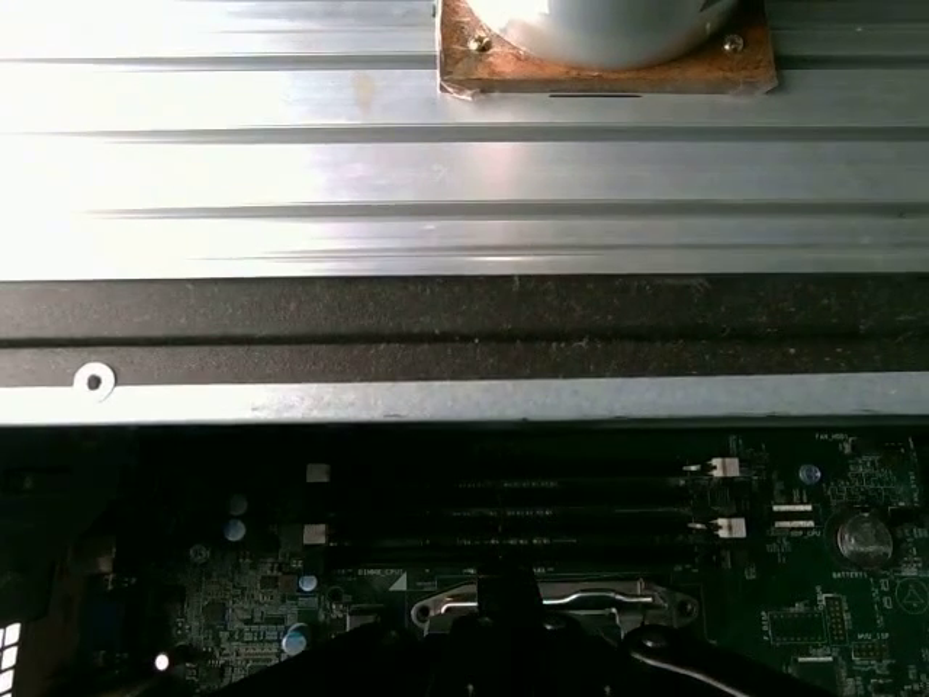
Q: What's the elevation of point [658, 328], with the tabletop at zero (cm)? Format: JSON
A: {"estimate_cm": 16.9}
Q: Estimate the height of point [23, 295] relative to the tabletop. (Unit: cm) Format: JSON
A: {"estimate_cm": 17.0}
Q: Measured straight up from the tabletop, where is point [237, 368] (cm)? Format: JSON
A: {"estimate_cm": 16.8}
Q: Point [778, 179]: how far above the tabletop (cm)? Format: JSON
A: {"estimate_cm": 0.0}
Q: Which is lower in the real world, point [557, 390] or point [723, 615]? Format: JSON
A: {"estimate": "point [723, 615]"}
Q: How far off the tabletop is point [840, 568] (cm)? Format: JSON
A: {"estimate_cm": 1.7}
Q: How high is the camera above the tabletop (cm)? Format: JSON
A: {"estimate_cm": 23.8}
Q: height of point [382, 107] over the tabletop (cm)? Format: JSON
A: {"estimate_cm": 0.0}
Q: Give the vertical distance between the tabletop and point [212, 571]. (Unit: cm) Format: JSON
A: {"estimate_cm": 1.9}
